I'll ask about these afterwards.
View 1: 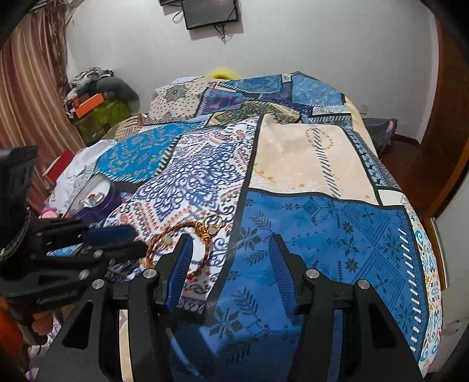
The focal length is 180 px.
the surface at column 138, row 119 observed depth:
97.5 centimeters
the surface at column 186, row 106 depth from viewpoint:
58.5 centimeters
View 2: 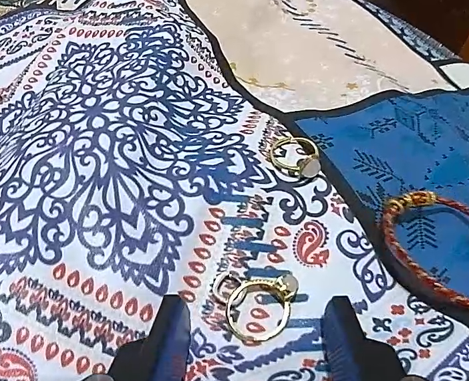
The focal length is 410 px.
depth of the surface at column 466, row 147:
19.9 centimeters
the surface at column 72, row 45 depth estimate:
19.9 centimeters
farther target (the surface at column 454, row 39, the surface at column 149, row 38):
The surface at column 454, row 39
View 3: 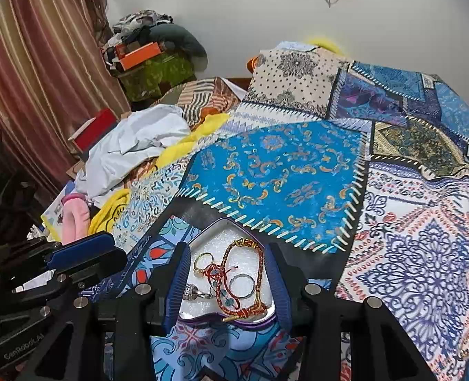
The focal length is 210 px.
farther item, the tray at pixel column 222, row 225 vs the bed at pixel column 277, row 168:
The bed
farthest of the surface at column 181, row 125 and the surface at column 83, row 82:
The surface at column 83, row 82
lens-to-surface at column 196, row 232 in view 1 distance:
16.1 centimeters
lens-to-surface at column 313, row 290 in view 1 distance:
6.3 centimeters
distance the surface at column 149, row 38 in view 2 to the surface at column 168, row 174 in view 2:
8.5 centimeters
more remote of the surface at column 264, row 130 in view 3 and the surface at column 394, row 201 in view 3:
The surface at column 264, row 130 in view 3
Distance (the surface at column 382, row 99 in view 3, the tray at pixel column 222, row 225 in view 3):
54.0 centimeters
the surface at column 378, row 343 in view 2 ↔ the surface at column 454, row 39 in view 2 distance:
192.0 centimeters
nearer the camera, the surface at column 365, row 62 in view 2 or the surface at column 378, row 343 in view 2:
The surface at column 378, row 343 in view 2
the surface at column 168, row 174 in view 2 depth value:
14.3 centimeters
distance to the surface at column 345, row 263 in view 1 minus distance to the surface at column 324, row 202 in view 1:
-4.4 centimeters
